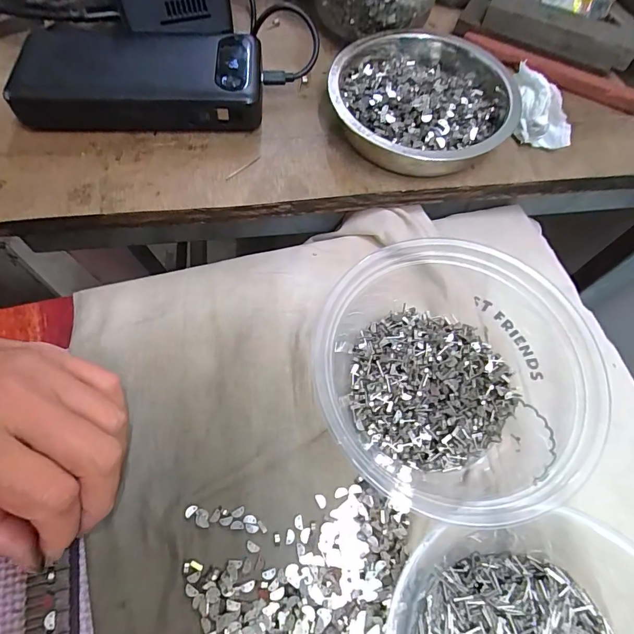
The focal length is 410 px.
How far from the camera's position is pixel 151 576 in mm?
188

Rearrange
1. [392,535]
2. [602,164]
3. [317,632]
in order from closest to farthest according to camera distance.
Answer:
[317,632] < [392,535] < [602,164]

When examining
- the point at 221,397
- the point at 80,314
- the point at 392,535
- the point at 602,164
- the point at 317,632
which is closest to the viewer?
the point at 317,632

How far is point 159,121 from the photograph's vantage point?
265mm

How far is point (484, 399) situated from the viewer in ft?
0.752

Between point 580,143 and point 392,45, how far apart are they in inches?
5.89

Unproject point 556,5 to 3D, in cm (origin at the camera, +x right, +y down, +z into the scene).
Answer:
(17.6, -22.8, 30.1)

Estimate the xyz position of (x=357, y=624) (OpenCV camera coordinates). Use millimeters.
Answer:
(18, 136, 181)

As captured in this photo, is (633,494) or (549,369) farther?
(549,369)

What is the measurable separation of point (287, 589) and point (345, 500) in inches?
1.85

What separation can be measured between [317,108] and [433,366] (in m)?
0.197

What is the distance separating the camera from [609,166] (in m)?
0.275

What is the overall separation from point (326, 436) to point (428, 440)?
0.056 meters

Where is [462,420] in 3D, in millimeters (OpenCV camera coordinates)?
(80, 57, 226)

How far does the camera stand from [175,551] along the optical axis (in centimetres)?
19.3

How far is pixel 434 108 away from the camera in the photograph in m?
0.250

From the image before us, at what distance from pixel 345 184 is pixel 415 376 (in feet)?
0.418

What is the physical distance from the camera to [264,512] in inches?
7.97

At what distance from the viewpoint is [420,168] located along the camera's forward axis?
0.859ft

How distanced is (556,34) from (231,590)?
40.9 centimetres

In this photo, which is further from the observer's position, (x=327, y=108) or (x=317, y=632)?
(x=327, y=108)

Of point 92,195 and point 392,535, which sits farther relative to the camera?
point 92,195

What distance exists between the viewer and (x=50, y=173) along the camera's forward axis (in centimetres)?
25.6
